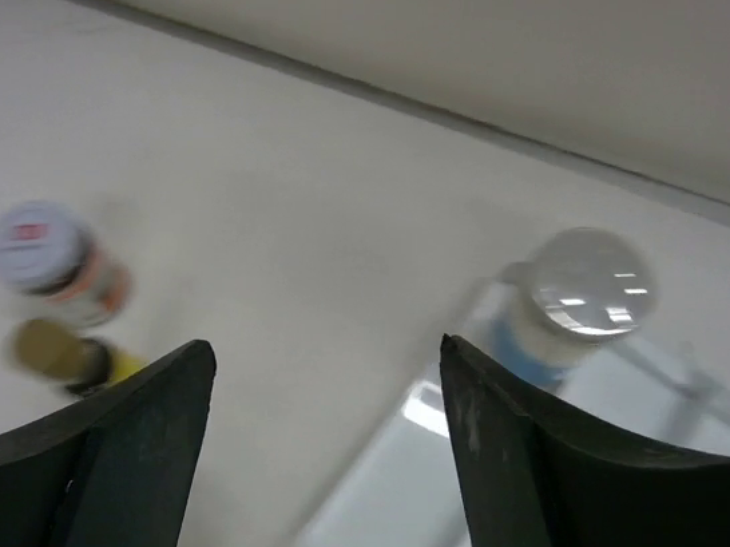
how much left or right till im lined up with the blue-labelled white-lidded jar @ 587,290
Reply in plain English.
The TCP must translate sideways to align with the blue-labelled white-lidded jar @ 587,290, by 0.118 metres right.
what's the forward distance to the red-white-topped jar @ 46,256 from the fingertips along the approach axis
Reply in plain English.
Moving straight along its axis, the tool tip reaches the level of the red-white-topped jar @ 46,256 after 0.149 metres.
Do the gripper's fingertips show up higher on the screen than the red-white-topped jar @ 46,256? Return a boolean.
False.
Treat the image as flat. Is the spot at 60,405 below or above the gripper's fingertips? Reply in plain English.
In the image, the spot at 60,405 is below the gripper's fingertips.
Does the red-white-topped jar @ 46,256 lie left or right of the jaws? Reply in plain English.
The red-white-topped jar @ 46,256 is positioned to the gripper's left.
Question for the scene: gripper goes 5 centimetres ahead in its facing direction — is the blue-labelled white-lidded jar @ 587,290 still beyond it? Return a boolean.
True
